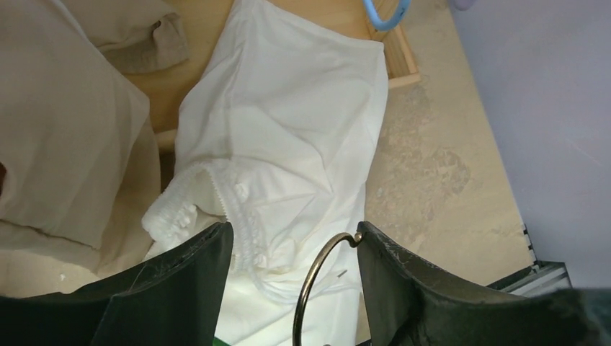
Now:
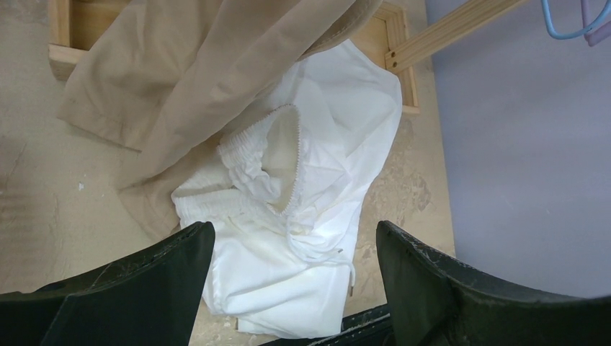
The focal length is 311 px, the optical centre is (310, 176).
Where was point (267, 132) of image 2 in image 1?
[183, 198]
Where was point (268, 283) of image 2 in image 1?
[250, 333]
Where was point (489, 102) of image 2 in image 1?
[534, 23]
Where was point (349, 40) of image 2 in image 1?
[307, 23]
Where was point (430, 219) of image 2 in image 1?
[474, 200]
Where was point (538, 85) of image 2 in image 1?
out of view
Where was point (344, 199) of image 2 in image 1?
[329, 219]
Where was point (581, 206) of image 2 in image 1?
out of view
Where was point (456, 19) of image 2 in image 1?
out of view
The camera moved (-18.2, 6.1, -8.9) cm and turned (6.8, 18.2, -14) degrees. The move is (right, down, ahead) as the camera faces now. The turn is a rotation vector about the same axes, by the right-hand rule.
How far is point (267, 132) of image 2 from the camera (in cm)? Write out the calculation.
In image 1: (183, 198)
Lens distortion: small
Corrected for the turn = (183, 198) rotated by (-6.8, -18.2, 14) degrees = (37, 192)
Parallax in x = 37 − 267 = -230 px
Pixels from centre = 37 − 310 = -273 px
Depth = (focal length × move right − pixels from centre × move ahead) ÷ parallax = (311 × (-18.2) − (-273) × (-8.9)) ÷ (-230) = (-5660.2 − 2429.7) ÷ (-230) = -8089.9 ÷ (-230) = 35.2 cm
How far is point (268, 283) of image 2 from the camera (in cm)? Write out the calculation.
In image 1: (250, 333)
Lens distortion: small
Corrected for the turn = (250, 333) rotated by (-6.8, -18.2, 14) degrees = (75, 374)
Parallax in x = 75 − 268 = -193 px
Pixels from centre = 75 − 310 = -235 px
Depth = (focal length × move right − pixels from centre × move ahead) ÷ parallax = (311 × (-18.2) − (-235) × (-8.9)) ÷ (-193) = (-5660.2 − 2091.5) ÷ (-193) = -7751.7 ÷ (-193) = 40.2 cm
